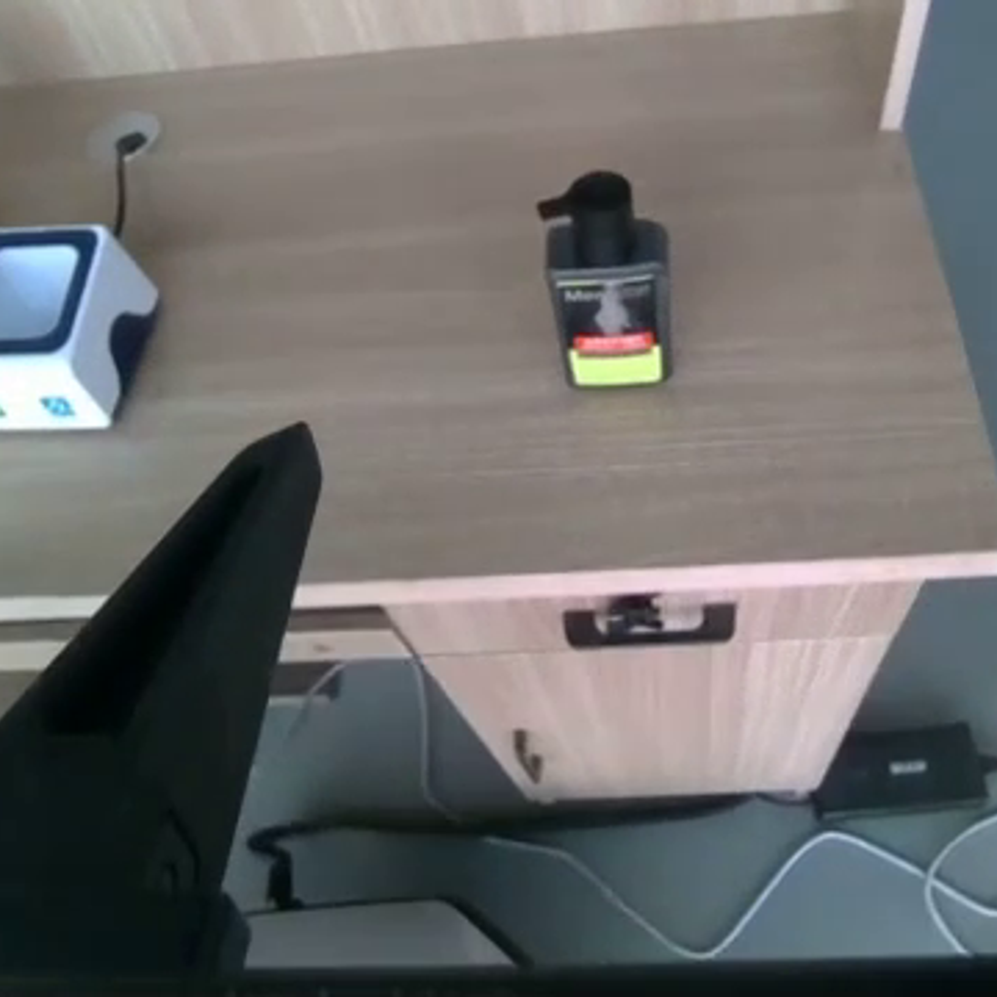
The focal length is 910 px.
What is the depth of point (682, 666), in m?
0.639
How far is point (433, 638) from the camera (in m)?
0.591
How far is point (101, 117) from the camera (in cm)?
72.1
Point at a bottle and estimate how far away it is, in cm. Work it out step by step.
Location: (610, 247)
Edge pixels: (551, 287), (669, 271)
Apparent span = √((669 - 551)² + (287 - 271)²) = 119 px
True span ≈ 6.0 cm
Distance = focal length · true span / apparent span = 910 · 6.0 / 119 = 45.9 cm
